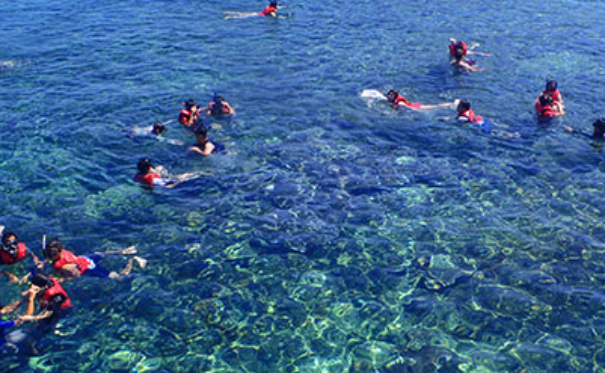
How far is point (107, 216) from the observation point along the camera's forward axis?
21717mm

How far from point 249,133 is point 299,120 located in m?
2.45

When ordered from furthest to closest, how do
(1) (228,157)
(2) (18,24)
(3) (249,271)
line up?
(2) (18,24) > (1) (228,157) > (3) (249,271)

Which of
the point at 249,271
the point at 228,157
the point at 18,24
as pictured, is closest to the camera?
the point at 249,271

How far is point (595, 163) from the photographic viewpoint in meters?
23.7

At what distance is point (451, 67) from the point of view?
32.7m

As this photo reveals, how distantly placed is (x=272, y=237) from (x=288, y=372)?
5.41m

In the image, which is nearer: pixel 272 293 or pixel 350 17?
pixel 272 293

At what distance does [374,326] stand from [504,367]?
11.5 ft

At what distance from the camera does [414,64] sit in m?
33.2

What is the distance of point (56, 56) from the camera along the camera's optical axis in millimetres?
34855

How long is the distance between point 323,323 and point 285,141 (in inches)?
413

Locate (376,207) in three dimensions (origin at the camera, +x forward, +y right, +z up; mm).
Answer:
(21597, 2579, -731)

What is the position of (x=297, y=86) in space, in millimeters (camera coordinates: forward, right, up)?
(30932, -211, 4960)

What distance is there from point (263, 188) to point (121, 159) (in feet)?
20.0

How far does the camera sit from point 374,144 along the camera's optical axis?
83.8ft

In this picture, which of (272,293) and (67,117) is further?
(67,117)

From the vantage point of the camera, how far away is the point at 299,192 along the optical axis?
2252 centimetres

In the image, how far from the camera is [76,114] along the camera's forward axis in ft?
93.8

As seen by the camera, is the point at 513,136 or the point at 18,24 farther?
the point at 18,24

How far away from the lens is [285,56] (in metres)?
34.8

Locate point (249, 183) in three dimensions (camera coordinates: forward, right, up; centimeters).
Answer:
(2322, -191, 13)

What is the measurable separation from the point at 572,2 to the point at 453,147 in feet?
83.7
